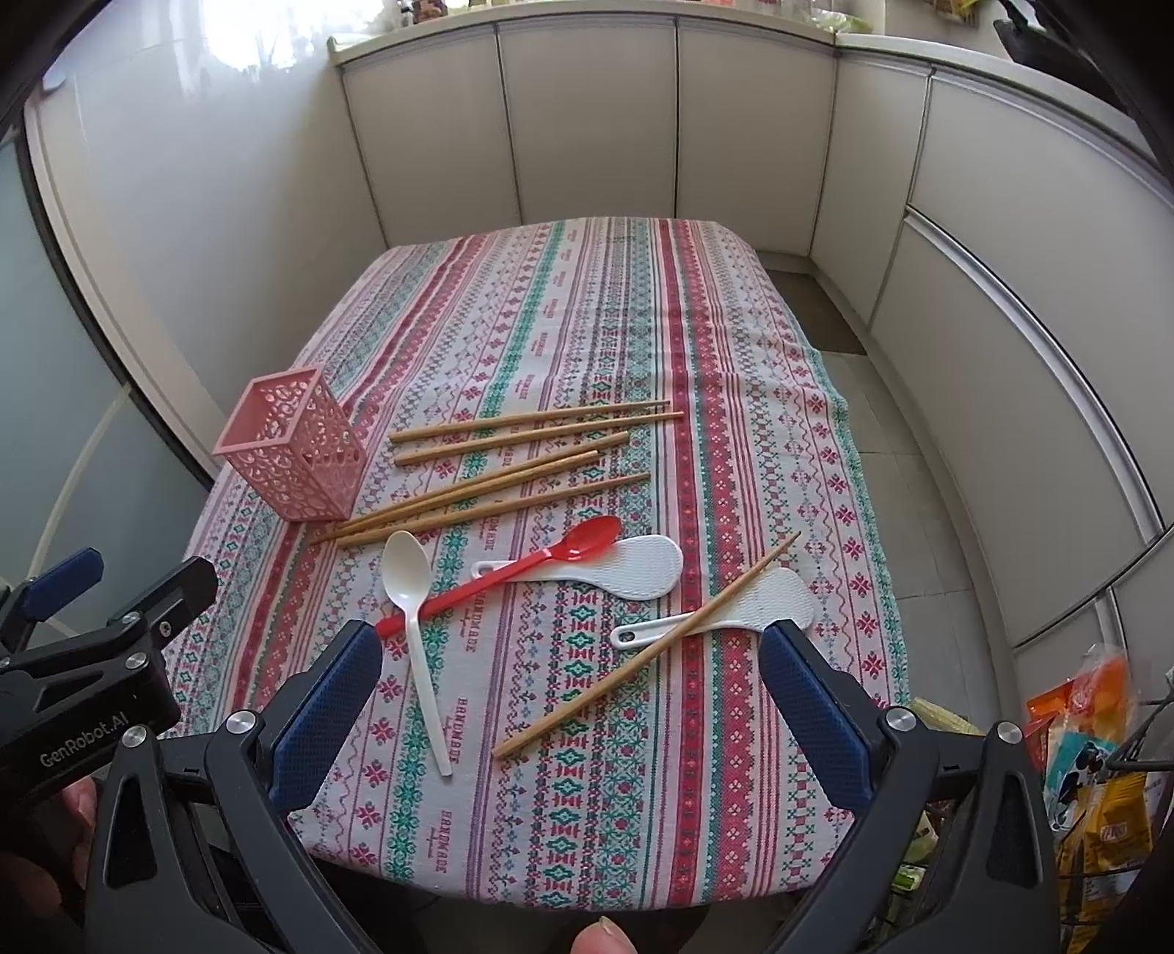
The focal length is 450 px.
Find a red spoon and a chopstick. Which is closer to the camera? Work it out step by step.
Red spoon: at (588, 538), depth ~ 30.1 cm
Chopstick: at (670, 415), depth ~ 36.2 cm
Compare the depths: 30.1 < 36.2
Closer to the camera: red spoon
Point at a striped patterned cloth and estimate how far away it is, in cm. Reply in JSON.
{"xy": [679, 793], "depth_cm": 20.9}
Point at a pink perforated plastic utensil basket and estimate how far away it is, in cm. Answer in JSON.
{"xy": [287, 439], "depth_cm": 24.3}
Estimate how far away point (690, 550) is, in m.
0.298
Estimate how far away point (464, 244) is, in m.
0.615
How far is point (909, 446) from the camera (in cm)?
73.6
